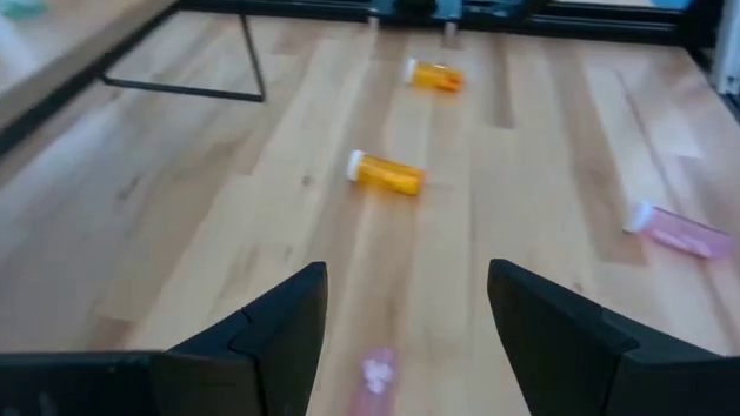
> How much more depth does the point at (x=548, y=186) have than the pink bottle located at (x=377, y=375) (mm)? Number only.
112
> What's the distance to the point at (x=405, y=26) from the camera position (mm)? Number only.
538
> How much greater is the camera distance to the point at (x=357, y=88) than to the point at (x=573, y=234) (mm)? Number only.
138
